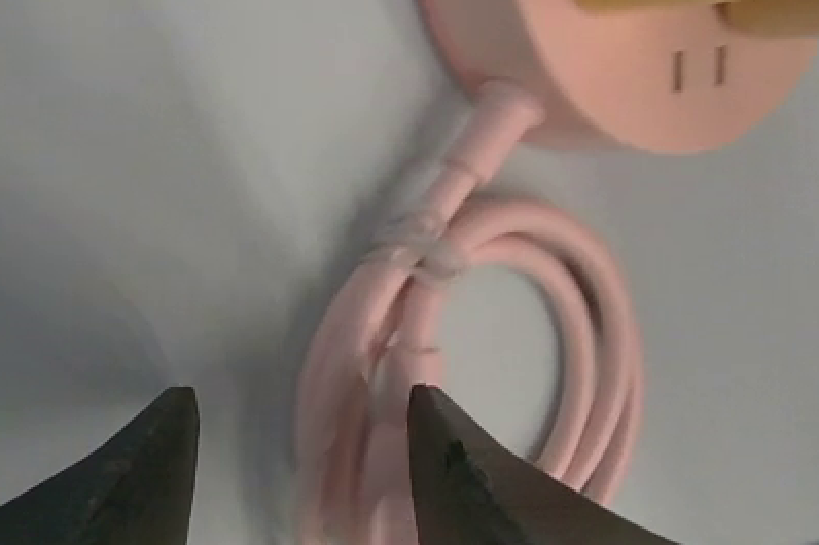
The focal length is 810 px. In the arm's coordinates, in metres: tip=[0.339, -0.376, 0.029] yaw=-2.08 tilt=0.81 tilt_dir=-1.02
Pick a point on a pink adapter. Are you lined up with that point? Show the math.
Pink adapter: at (657, 79)
Where the gripper would land, going straight down: (263, 386)
Error right in the picture ≈ 0.071 m
Error up in the picture ≈ 0.060 m
Picture right, in the arm's axes = (cos(yaw), sin(yaw)) = (cos(-2.08), sin(-2.08)) = (-0.487, -0.873)
Picture up, in the arm's axes = (-sin(yaw), cos(yaw)) = (0.873, -0.487)
Move = error right * picture right + error up * picture up = 0.071 * (-0.487, -0.873) + 0.060 * (0.873, -0.487) = (0.018, -0.091) m
Goal = tip + move = (0.339, -0.376) + (0.018, -0.091) = (0.357, -0.467) m
Length of the move = sqrt(0.018^2 + (-0.091)^2) = 0.093 m
Lined up (within 0.02 m)? 0.093 >= 0.02, so no
